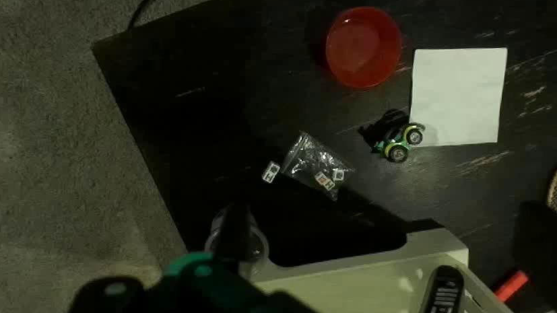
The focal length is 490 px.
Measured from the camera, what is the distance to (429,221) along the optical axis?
0.918 m

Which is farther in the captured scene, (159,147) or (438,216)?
(438,216)

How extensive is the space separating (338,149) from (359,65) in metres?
0.146

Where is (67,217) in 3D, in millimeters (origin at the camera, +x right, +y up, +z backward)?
(-530, -155, -1253)

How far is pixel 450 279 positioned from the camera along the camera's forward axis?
0.829 meters

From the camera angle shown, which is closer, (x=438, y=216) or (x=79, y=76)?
(x=438, y=216)

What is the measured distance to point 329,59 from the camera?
764mm

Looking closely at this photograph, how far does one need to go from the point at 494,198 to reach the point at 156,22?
676mm

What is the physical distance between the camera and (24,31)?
113.0 centimetres

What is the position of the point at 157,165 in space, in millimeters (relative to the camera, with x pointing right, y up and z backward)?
(-199, -15, -822)

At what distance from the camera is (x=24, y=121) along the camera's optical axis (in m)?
1.185

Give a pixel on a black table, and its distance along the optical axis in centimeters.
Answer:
(220, 68), 78.9 centimeters

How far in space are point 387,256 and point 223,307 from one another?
2.582 ft

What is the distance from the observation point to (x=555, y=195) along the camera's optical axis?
0.937 metres

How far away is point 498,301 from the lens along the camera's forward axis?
0.745 metres

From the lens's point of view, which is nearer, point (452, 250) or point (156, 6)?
point (452, 250)

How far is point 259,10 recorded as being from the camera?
77.2 centimetres

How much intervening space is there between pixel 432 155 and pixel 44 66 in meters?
0.884
